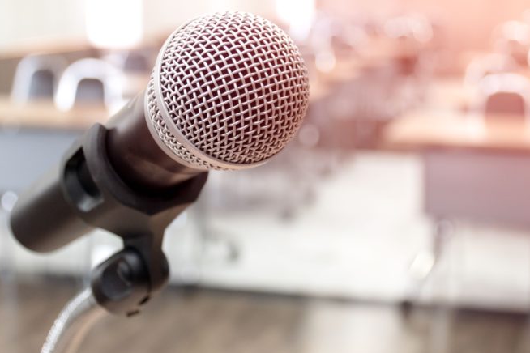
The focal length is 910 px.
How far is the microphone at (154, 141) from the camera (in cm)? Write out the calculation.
Edges: (263, 17), (47, 253)
Actual size across the line of sight ≈ 24.4 cm
Size in the image = sqrt((263 - 47)^2 + (253 - 17)^2) = 320 px
Distance from the camera = focal length * actual size / size in the image = 910 * 24.4 / 320 = 69.4 cm
